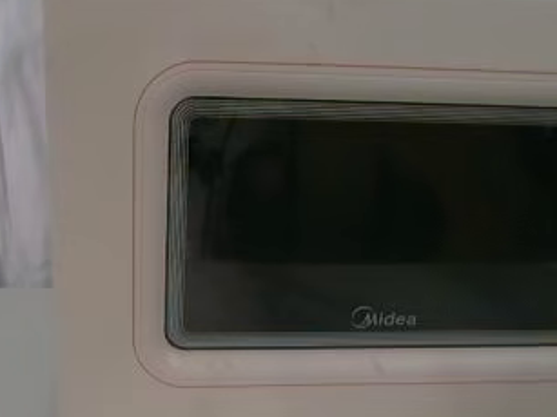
**Question:** Estimate depth: the point at x=142, y=100.
A) 8.4 inches B) 17.8 inches C) 5.7 inches D) 12.2 inches
**Answer:** D)

**Question:** Estimate depth: the point at x=118, y=126.
A) 12.2 inches B) 8.3 inches C) 5.7 inches
**Answer:** A)

**Question:** Estimate depth: the point at x=421, y=200.
A) 14.1 inches B) 23.6 inches
**Answer:** A)

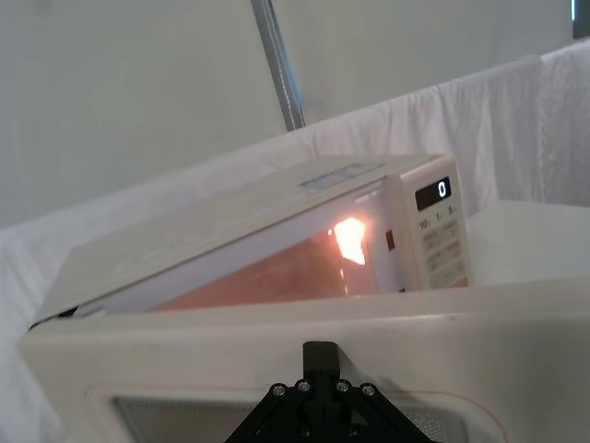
**Question:** Estimate depth: the point at x=73, y=17.
A) 28.8 inches B) 55.0 inches
**Answer:** A)

**Question:** Estimate depth: the point at x=215, y=56.
A) 33.8 inches B) 21.7 inches
**Answer:** A)

**Question:** Estimate depth: the point at x=59, y=71.
A) 29.2 inches B) 137.7 inches C) 63.4 inches
**Answer:** A)

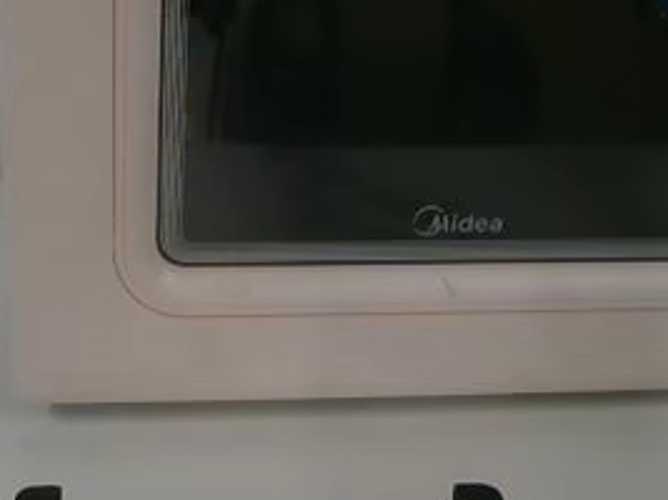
**Question:** Estimate depth: the point at x=471, y=66.
A) 53.8 inches B) 13.9 inches C) 7.0 inches D) 27.3 inches
**Answer:** B)

**Question:** Estimate depth: the point at x=569, y=26.
A) 13.9 inches B) 25.1 inches
**Answer:** A)

**Question:** Estimate depth: the point at x=536, y=391.
A) 28.1 inches B) 16.4 inches
**Answer:** B)

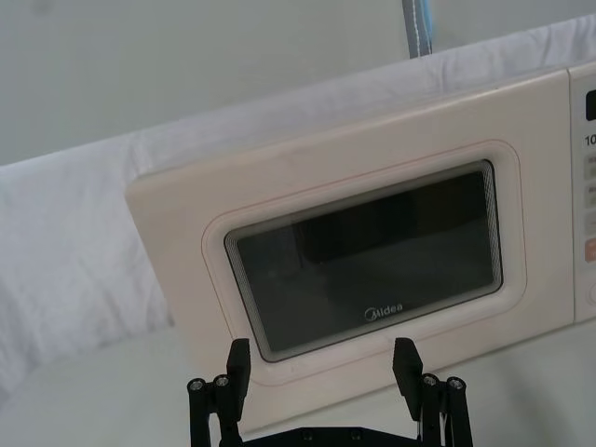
**Question:** Estimate depth: the point at x=86, y=301.
A) 24.3 inches B) 38.4 inches C) 60.7 inches D) 96.0 inches
**Answer:** A)

**Question:** Estimate depth: the point at x=397, y=48.
A) 3.7 inches B) 33.2 inches C) 7.7 inches D) 16.0 inches
**Answer:** B)

**Question:** Estimate depth: the point at x=35, y=346.
A) 24.5 inches B) 6.7 inches C) 12.8 inches D) 3.5 inches
**Answer:** A)

